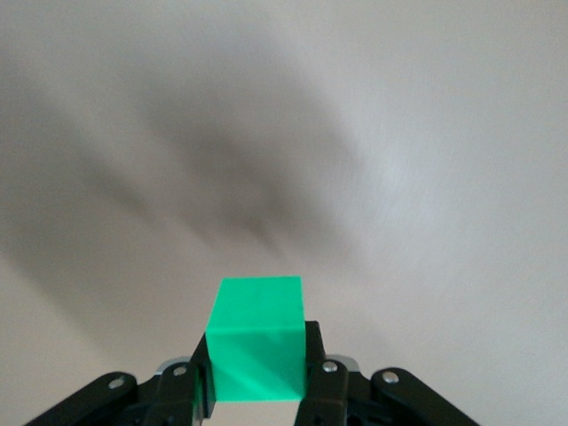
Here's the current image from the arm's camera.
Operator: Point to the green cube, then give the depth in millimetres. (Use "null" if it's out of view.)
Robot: <257, 340>, 124 mm
